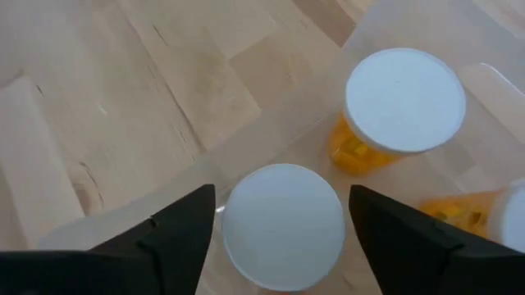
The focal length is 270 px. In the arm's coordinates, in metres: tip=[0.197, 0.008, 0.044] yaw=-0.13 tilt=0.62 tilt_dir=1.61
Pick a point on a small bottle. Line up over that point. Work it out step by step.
Small bottle: pixel (486, 213)
Going straight down, the gripper lands at: (287, 194)
Offset right in the image ≈ 0.075 m
Offset up in the image ≈ -0.007 m
Image right, in the arm's axes = (cos(yaw), sin(yaw)) = (cos(-0.13), sin(-0.13)) = (0.992, -0.130)
Image up, in the arm's axes = (-sin(yaw), cos(yaw)) = (0.130, 0.992)
Move = offset right · image right + offset up · image up = 0.075 · (0.992, -0.130) + (-0.007) · (0.130, 0.992) = (0.073, -0.017) m
Goal = tip + move = (0.197, 0.008) + (0.073, -0.017) = (0.270, -0.009) m
Distance to move = √(0.073² + (-0.017)²) = 0.075 m
Lined up to begin with (within 0.02 m)? 0.075 ≥ 0.02, so no
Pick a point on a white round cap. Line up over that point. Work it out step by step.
White round cap: pixel (405, 93)
Going straight down, the gripper lands at: (287, 194)
Offset right in the image ≈ 0.049 m
Offset up in the image ≈ 0.040 m
Image right, in the arm's axes = (cos(yaw), sin(yaw)) = (cos(-0.13), sin(-0.13)) = (0.992, -0.130)
Image up, in the arm's axes = (-sin(yaw), cos(yaw)) = (0.130, 0.992)
Move = offset right · image right + offset up · image up = 0.049 · (0.992, -0.130) + 0.040 · (0.130, 0.992) = (0.054, 0.033) m
Goal = tip + move = (0.197, 0.008) + (0.054, 0.033) = (0.251, 0.041) m
Distance to move = √(0.054² + 0.033²) = 0.063 m
Lined up to begin with (within 0.02 m)? 0.063 ≥ 0.02, so no
